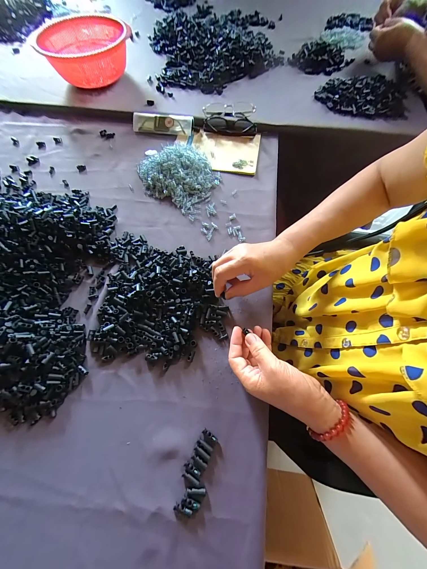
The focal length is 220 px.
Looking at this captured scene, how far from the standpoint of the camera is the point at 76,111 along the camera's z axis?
59.9 centimetres

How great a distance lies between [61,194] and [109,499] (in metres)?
0.563

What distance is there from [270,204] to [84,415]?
1.667 feet

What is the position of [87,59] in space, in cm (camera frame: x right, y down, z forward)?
(-30.9, -55.3, 53.3)

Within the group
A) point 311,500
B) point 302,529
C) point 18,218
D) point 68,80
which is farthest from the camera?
point 68,80

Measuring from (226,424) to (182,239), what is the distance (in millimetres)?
328

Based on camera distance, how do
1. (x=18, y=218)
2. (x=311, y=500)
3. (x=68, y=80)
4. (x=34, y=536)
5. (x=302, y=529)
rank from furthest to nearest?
(x=68, y=80), (x=311, y=500), (x=302, y=529), (x=18, y=218), (x=34, y=536)

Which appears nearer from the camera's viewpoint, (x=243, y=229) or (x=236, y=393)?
(x=236, y=393)

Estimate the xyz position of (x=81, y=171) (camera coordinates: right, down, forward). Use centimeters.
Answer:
(-31.8, -27.2, 52.3)

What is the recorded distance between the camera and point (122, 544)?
0.886 feet

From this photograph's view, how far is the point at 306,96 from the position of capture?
0.606 metres

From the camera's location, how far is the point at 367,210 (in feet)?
1.158

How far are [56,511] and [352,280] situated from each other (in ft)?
1.623

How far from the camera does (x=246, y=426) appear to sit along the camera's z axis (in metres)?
0.311

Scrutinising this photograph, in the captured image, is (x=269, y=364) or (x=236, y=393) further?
(x=236, y=393)

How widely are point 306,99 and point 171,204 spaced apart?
0.504 metres

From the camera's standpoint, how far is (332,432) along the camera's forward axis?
0.776 feet

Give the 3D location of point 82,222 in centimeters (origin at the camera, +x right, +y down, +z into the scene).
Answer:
(-25.6, -12.1, 42.4)

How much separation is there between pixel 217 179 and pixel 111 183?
244mm

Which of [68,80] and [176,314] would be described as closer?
[176,314]

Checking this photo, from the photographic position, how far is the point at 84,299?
1.284ft

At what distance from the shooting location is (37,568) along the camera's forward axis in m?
0.263

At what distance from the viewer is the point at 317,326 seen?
36.3 cm
